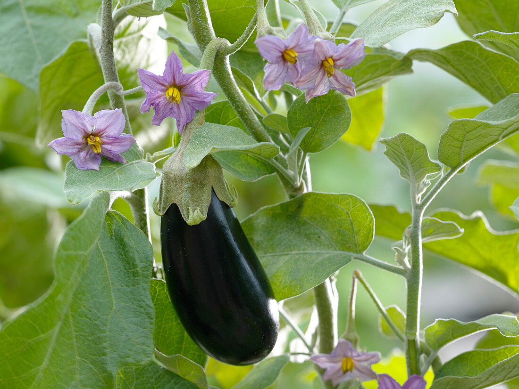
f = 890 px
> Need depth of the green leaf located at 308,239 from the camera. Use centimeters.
73.5
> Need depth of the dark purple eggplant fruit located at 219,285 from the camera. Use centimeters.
64.7
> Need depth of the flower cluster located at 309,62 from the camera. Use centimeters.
62.6
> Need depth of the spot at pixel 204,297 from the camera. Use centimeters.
64.7
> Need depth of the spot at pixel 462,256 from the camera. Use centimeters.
89.0
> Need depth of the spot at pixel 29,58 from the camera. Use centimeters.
92.9
